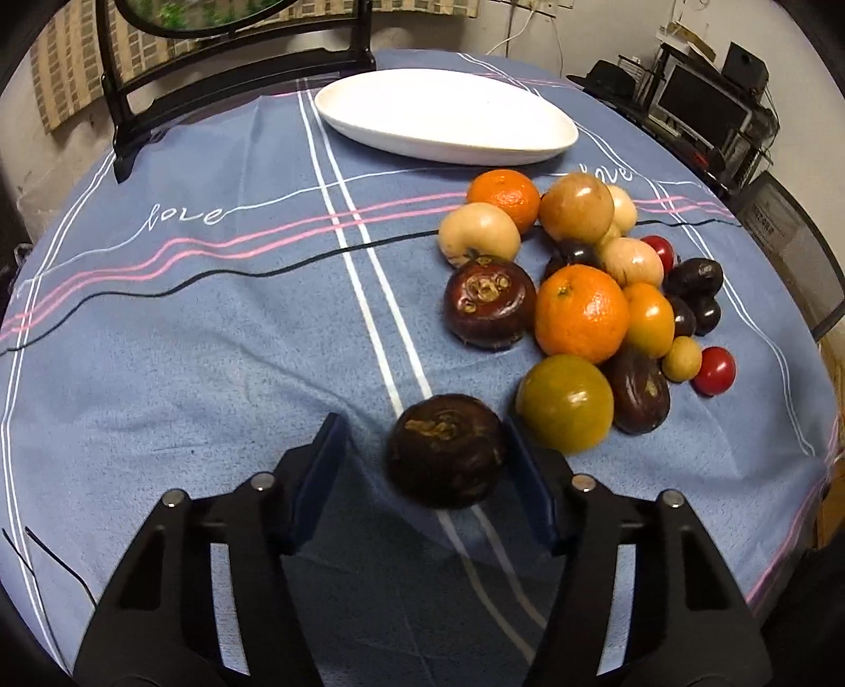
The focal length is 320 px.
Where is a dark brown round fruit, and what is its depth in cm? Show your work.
Pixel: (491, 296)
Edge pixels: (445, 291), (534, 313)
Size in pixels = √((534 − 445)² + (313 − 291)²) = 92 px
Real size ≈ 4.0 cm
Depth = focal length × real size ÷ size in pixels = 320 × 4.0 ÷ 92 = 13.9 cm
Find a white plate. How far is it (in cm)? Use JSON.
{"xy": [441, 115], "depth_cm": 28.1}
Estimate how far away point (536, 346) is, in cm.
15.2
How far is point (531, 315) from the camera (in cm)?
13.5
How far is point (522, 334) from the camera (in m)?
0.138
